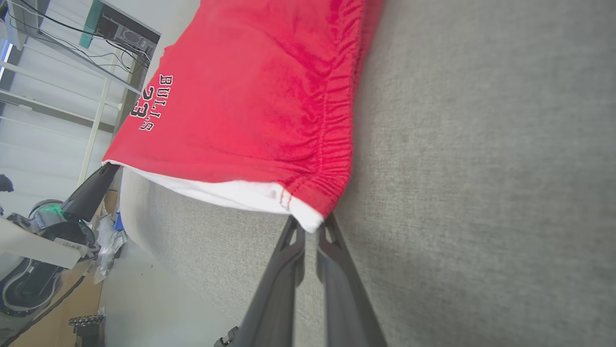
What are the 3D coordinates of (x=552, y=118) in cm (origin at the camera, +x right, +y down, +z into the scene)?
(7.6, -2.3, 7.0)

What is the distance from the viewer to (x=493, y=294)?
7.7 cm

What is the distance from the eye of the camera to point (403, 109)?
103mm

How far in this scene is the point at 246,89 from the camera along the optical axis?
0.146 metres

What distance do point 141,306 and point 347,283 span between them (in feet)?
4.645

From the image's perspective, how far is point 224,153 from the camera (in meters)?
0.155

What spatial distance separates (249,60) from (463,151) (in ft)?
0.431

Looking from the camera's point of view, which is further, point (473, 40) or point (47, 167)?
point (47, 167)

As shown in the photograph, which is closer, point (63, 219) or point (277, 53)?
point (277, 53)

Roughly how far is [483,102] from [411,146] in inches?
1.12

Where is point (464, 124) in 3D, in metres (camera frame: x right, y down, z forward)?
(0.058, -0.026, 0.087)

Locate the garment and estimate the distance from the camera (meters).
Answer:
[250, 96], 0.142 meters

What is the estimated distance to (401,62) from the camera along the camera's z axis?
0.349 feet

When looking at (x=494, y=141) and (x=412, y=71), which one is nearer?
(x=494, y=141)

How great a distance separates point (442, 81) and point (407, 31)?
3.3cm

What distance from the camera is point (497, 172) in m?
0.079

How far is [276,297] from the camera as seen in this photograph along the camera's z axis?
0.063 meters

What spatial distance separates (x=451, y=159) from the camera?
8.8 centimetres
